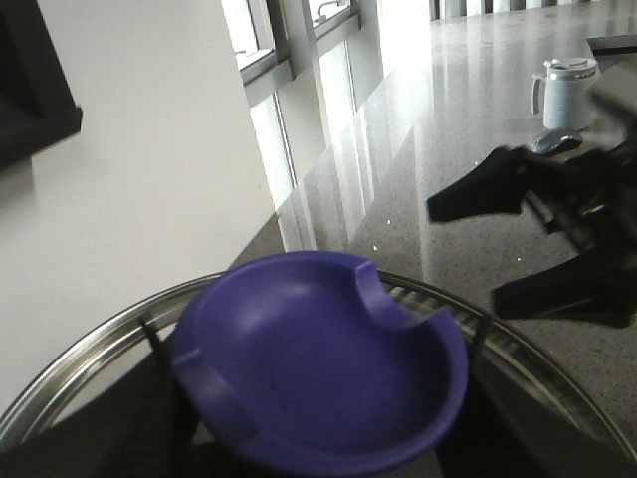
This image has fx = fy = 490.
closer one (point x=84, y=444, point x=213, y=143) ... point x=84, y=444
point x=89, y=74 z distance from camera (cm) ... 49.0
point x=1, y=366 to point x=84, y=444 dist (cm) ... 40.0
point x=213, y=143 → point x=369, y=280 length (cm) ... 60.5
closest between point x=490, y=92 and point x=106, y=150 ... point x=106, y=150
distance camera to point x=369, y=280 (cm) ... 13.0
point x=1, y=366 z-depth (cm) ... 39.4
